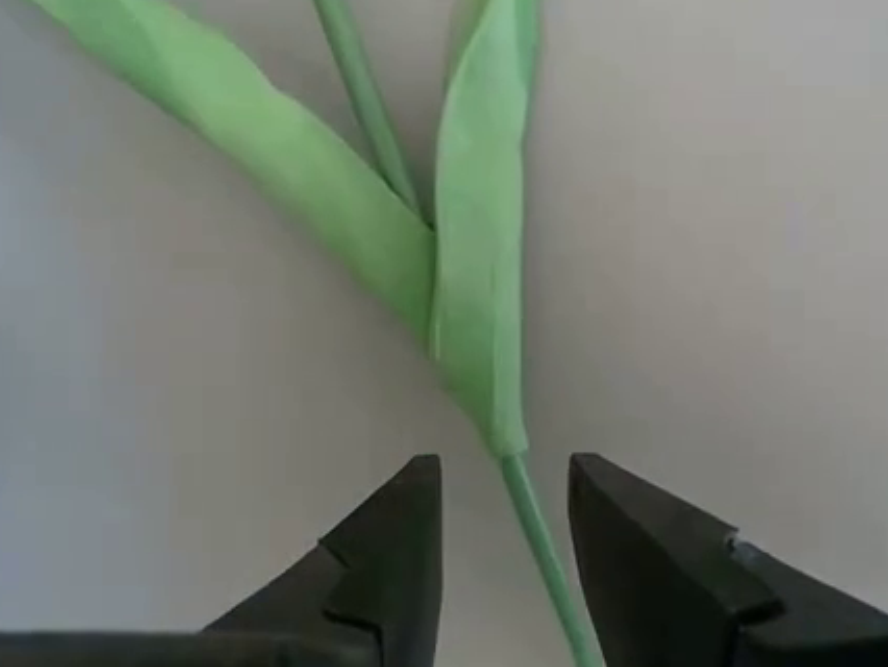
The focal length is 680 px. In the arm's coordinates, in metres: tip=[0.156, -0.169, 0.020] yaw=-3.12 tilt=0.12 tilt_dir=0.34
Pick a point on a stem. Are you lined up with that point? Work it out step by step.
Stem: at (530, 532)
Where the gripper would land: (505, 457)
Error right in the picture ≈ 0.006 m
Error up in the picture ≈ -0.019 m
Picture right, in the arm's axes = (cos(yaw), sin(yaw)) = (cos(-3.12), sin(-3.12)) = (-1.000, -0.022)
Picture up, in the arm's axes = (-sin(yaw), cos(yaw)) = (0.022, -1.000)
Move = error right × picture right + error up × picture up = 0.006 × (-1.000, -0.022) + (-0.019) × (0.022, -1.000) = (-0.006, 0.019) m
Target = tip + move = (0.156, -0.169) + (-0.006, 0.019) = (0.150, -0.150) m
Length of the move = √((-0.006)² + 0.019²) = 0.01992 m
Lined up (within 0.02 m)? 0.01992 < 0.02, so yes
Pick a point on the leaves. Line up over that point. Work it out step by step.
Leaves: at (476, 236)
Where the gripper would land: (505, 457)
Error right in the picture ≈ -0.005 m
Error up in the picture ≈ 0.038 m
Picture right, in the arm's axes = (cos(yaw), sin(yaw)) = (cos(-3.12), sin(-3.12)) = (-1.000, -0.022)
Picture up, in the arm's axes = (-sin(yaw), cos(yaw)) = (0.022, -1.000)
Move = error right × picture right + error up × picture up = -0.005 × (-1.000, -0.022) + 0.038 × (0.022, -1.000) = (0.006, -0.038) m
Target = tip + move = (0.156, -0.169) + (0.006, -0.038) = (0.162, -0.207) m
Length of the move = √(0.006² + (-0.038)²) = 0.038 m
Lined up before moving (within 0.02 m)? 0.038 ≥ 0.02, so no
